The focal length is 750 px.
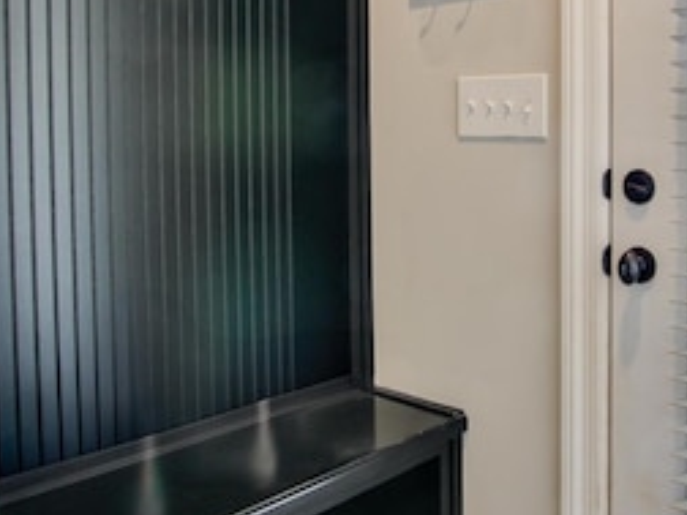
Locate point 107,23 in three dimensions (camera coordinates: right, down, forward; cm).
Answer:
(-45, -48, 156)

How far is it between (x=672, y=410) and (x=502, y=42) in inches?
31.0

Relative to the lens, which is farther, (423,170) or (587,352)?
(423,170)

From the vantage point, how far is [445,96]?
160 centimetres

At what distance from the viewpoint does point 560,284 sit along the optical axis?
143 cm

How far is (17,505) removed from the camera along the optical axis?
148 centimetres

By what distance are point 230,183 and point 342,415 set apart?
58 cm

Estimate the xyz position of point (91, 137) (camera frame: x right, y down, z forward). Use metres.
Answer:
(-0.48, -0.25, 1.58)

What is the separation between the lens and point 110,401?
64.7 inches

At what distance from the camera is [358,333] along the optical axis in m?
1.88

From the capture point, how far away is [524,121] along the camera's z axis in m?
1.45

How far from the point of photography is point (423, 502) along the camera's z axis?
1.69 metres

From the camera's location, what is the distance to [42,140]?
5.02 ft

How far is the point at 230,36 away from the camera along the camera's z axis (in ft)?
5.59

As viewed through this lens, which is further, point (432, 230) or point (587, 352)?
point (432, 230)

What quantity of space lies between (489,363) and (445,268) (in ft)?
0.74

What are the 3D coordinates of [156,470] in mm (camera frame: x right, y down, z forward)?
(-331, 391, 1587)

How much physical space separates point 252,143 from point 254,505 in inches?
30.9

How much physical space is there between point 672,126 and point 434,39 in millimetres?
582

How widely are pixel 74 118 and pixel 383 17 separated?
676mm

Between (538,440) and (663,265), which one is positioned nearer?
(663,265)
